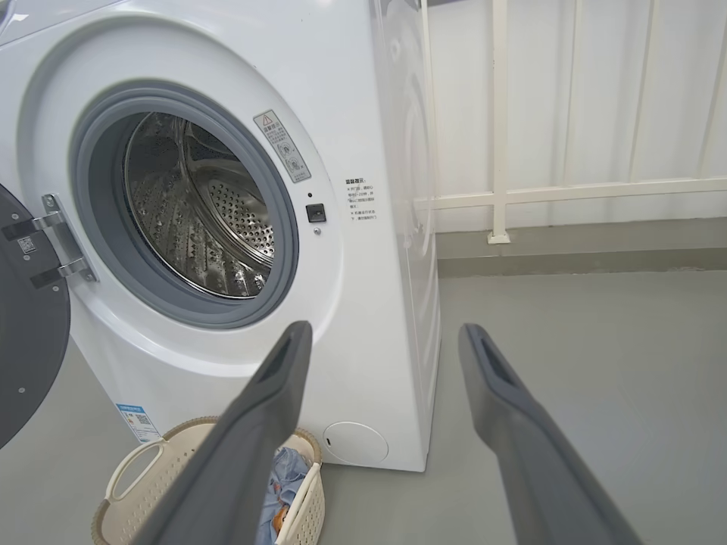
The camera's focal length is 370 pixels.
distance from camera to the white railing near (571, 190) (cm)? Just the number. 110.6
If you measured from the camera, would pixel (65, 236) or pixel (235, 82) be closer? pixel (235, 82)
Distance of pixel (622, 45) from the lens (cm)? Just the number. 96.2
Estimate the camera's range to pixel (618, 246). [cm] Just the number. 110.2
